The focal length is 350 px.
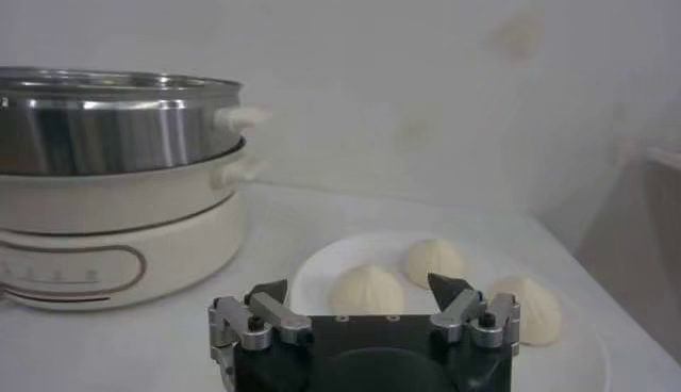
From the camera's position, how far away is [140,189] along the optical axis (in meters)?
0.32

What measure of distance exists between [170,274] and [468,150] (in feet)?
1.85

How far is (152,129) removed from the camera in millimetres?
312

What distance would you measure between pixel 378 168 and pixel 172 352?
1.654 ft

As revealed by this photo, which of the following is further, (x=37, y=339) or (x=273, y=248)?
(x=273, y=248)

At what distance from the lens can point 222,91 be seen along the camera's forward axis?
378 mm

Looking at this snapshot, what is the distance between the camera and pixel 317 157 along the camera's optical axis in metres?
0.72

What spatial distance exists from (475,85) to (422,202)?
0.24 meters

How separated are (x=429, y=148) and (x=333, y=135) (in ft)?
0.63

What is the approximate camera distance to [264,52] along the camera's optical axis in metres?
0.69

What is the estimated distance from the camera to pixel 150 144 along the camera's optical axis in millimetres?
315

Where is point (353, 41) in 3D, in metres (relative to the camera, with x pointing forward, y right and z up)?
(0.641, 0.019, 0.295)

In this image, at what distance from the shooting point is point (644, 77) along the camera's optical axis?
0.61 meters

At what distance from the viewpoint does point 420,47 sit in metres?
0.63

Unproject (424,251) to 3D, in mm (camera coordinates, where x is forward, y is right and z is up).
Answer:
(453, 104, -64)

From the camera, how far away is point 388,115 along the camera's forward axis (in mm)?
681

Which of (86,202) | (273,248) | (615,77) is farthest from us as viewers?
(615,77)

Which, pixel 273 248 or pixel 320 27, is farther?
pixel 320 27

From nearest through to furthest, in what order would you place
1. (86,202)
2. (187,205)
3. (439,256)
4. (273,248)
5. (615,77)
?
1. (86,202)
2. (187,205)
3. (439,256)
4. (273,248)
5. (615,77)

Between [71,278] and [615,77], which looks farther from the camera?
[615,77]

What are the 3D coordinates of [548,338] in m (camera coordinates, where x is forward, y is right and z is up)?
(0.352, 0.208, -0.137)

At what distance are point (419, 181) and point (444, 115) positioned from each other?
13.9cm

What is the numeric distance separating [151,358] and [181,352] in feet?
0.08
